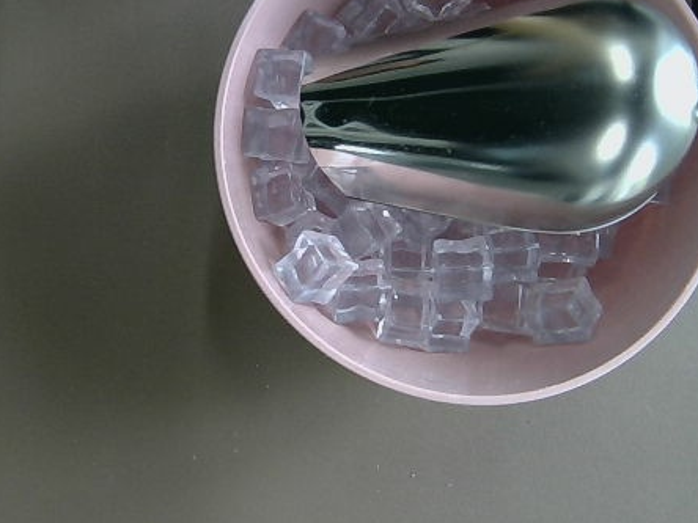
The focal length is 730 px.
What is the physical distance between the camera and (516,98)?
0.872 ft

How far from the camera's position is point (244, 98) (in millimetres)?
289

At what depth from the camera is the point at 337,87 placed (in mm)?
282

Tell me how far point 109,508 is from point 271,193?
0.566 ft

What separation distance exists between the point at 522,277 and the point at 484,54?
0.10 meters

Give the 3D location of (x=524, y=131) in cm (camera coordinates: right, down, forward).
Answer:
(6.3, -4.7, 26.6)

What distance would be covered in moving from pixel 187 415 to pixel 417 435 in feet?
0.37

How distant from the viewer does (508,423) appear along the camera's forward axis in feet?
1.21

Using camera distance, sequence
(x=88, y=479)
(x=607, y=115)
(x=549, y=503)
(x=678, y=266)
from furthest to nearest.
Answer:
(x=549, y=503), (x=88, y=479), (x=678, y=266), (x=607, y=115)

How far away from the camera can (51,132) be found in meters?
0.35

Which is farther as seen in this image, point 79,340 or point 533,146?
point 79,340

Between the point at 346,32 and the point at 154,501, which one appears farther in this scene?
the point at 154,501

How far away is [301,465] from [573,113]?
0.20 metres

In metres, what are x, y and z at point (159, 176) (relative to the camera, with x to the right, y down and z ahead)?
(-0.094, -0.042, 0.354)

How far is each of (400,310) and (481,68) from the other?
10.5 centimetres

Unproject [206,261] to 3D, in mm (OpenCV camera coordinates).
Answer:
(-70, 0, 355)

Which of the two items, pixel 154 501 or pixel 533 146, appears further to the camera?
pixel 154 501

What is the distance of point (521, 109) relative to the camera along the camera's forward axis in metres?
0.27

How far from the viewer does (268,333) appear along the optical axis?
35.7 cm

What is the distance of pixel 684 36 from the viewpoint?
0.27 metres

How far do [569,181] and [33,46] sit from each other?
0.26 m

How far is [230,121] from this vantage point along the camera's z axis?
0.28 meters

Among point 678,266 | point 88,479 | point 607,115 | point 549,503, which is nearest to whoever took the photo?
point 607,115
